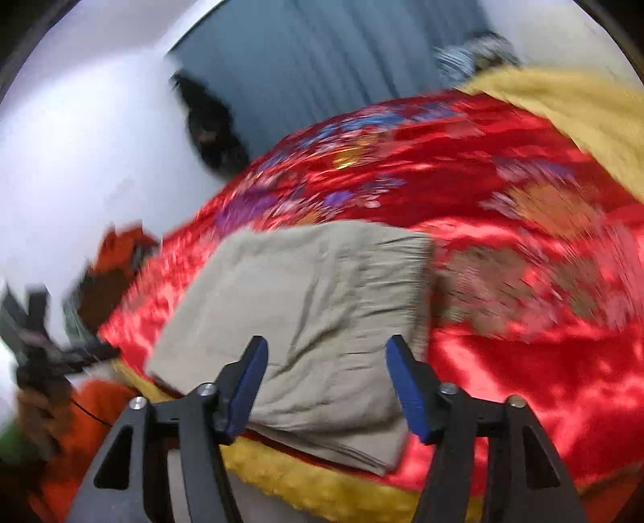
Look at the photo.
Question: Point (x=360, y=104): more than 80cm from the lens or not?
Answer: yes

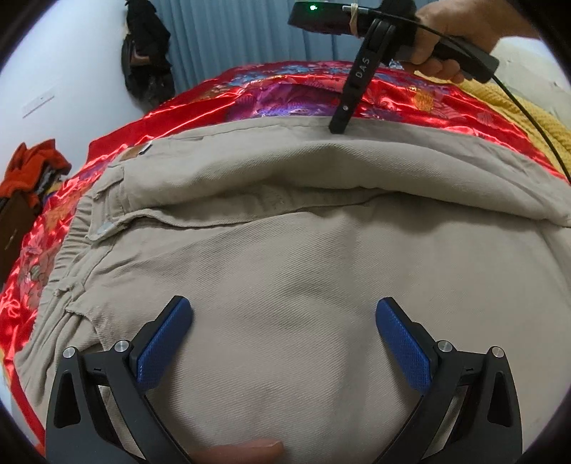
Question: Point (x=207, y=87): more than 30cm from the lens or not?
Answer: yes

